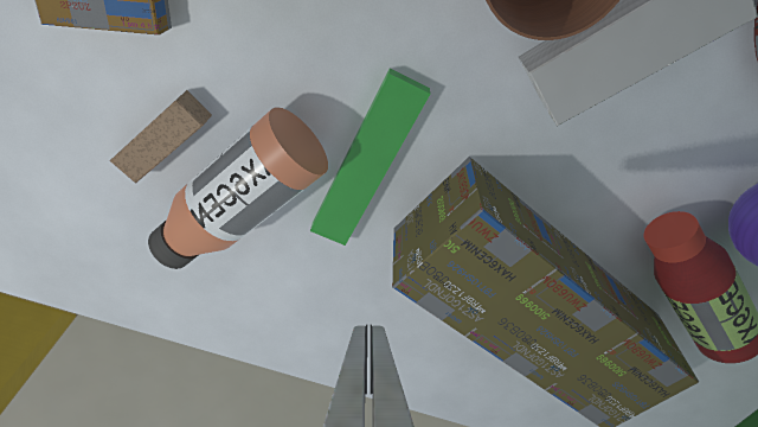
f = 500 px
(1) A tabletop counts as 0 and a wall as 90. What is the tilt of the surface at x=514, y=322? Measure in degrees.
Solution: 0°
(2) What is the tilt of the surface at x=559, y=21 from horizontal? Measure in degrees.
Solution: 85°
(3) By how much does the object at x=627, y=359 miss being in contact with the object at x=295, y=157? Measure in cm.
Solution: 6.5 centimetres
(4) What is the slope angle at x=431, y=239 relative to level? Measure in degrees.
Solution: 90°
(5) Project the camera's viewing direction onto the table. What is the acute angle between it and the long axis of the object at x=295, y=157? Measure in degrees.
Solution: 46°
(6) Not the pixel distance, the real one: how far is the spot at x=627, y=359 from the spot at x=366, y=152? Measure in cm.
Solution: 20.3 centimetres
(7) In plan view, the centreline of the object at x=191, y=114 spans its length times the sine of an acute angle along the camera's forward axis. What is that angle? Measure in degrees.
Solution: 38°
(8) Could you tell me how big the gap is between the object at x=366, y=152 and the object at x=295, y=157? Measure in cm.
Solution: 1.0 centimetres
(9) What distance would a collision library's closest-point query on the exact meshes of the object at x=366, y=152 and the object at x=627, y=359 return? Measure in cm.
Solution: 2.5 centimetres
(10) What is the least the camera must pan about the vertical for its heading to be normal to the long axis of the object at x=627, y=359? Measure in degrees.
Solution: 40°
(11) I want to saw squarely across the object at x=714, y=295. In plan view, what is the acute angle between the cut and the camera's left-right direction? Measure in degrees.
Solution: 41°
